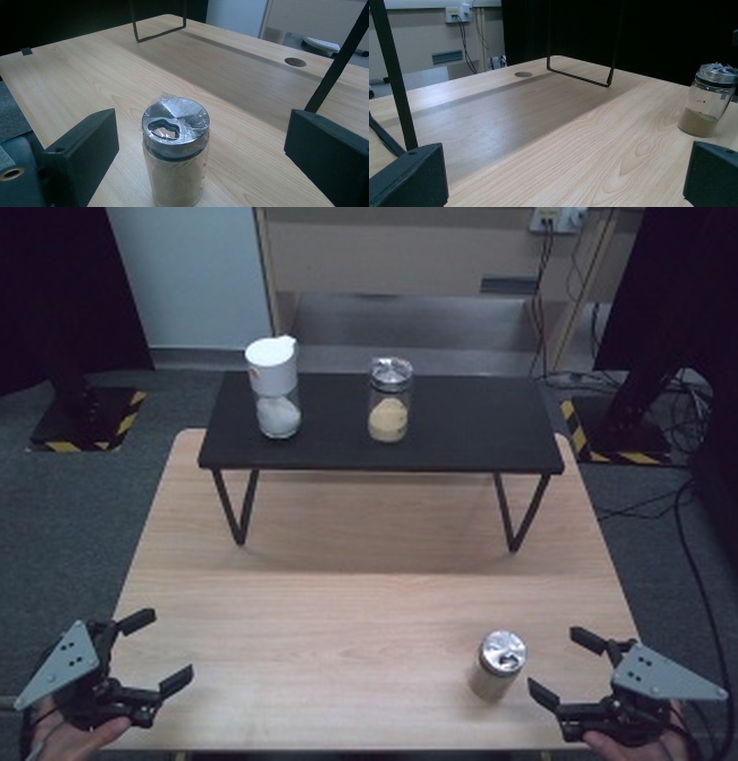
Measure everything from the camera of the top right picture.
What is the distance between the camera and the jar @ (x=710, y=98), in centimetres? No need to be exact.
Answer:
About 37cm from the camera.
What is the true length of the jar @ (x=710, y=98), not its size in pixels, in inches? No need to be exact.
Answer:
About 4in, I think.
